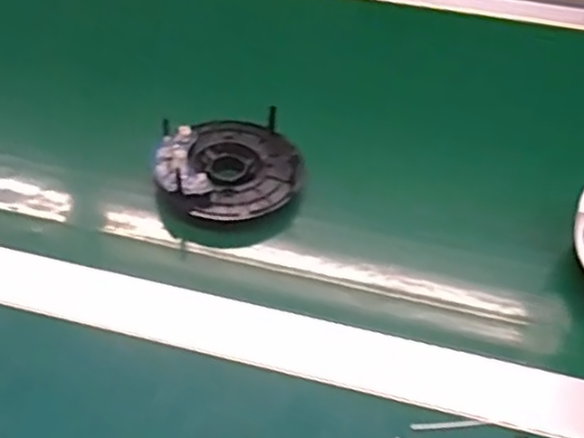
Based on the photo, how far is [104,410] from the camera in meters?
0.360

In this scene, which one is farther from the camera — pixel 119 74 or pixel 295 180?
pixel 119 74

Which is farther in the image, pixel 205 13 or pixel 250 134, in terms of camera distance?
pixel 205 13

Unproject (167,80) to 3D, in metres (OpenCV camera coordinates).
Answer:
(-0.234, -0.261, 1.285)

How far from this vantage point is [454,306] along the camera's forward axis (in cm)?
42.5

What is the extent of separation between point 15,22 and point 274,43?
44.6 cm

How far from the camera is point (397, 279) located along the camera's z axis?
0.434 m

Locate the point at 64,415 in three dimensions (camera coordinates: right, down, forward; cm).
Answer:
(-12.0, 10.4, 35.7)

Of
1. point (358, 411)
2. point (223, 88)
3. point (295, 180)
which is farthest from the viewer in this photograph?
point (223, 88)

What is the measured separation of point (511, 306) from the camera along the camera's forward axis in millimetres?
430

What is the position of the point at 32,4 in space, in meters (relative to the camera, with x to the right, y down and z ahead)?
(-0.432, -0.356, 1.124)

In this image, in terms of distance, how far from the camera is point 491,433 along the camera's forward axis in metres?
0.361

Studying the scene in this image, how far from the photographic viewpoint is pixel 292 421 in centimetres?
36.0

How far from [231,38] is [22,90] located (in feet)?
1.269

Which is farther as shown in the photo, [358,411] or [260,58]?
[260,58]

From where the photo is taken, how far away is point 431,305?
1.388 feet

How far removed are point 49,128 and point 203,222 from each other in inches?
36.04

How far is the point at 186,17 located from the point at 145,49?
0.095 m

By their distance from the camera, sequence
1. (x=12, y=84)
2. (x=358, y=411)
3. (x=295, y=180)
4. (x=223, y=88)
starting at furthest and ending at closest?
(x=223, y=88), (x=12, y=84), (x=295, y=180), (x=358, y=411)

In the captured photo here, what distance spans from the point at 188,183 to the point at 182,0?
0.844m

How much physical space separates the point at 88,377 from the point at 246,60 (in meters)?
0.992

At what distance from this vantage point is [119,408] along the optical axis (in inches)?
14.21

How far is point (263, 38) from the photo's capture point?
125.6 centimetres
